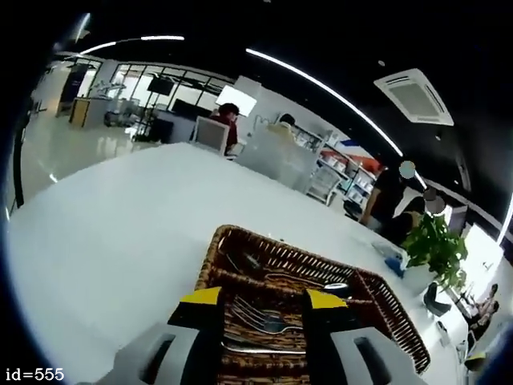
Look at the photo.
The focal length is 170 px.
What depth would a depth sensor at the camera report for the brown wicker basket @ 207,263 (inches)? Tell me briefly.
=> 5.6in or so.
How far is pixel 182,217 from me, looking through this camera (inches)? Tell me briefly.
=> Roughly 10.4in from the viewpoint.
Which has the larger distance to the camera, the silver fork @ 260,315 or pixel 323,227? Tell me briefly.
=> Pixel 323,227 is the more distant one.
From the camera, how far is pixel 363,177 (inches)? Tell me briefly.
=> Estimated at 163.2in.
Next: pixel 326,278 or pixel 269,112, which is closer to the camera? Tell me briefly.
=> Should be pixel 326,278.
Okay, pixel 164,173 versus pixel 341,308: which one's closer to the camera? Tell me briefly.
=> That's pixel 341,308.
